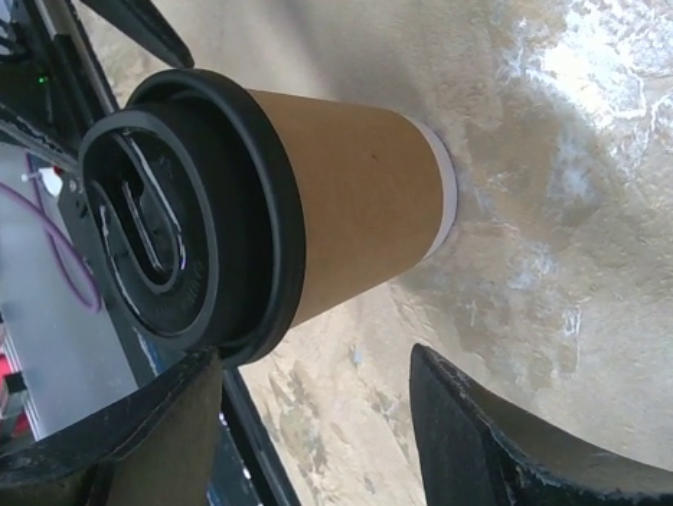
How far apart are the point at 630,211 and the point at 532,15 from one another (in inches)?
2.70

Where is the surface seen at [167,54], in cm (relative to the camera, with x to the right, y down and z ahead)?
(-5.8, -6.8, 19.8)

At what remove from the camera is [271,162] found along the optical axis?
14.2 centimetres

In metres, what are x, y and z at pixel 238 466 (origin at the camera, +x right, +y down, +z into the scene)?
(-0.067, 0.145, 0.374)

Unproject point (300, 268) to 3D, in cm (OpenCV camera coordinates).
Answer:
(-0.9, 0.4, 14.5)

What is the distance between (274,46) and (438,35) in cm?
9.6

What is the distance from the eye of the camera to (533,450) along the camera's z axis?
0.079 m

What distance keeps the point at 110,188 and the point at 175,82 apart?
0.131ft

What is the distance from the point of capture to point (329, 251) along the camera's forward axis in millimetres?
155

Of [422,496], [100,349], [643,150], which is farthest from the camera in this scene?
[100,349]

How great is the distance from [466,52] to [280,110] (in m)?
0.081

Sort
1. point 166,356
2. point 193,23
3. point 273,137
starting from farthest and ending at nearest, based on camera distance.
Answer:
1. point 166,356
2. point 193,23
3. point 273,137

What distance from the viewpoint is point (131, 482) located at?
0.077 meters

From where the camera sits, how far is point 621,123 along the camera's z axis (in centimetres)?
17.0

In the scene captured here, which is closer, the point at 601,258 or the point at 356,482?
the point at 601,258

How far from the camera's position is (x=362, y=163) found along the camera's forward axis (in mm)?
170

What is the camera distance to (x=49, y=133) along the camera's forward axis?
0.181 m

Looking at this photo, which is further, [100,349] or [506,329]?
[100,349]

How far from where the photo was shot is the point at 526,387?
0.207 metres

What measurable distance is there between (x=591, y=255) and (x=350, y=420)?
15.1 centimetres

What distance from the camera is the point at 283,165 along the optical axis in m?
0.144

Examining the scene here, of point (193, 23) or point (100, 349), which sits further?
point (100, 349)

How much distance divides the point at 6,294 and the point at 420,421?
2.608ft
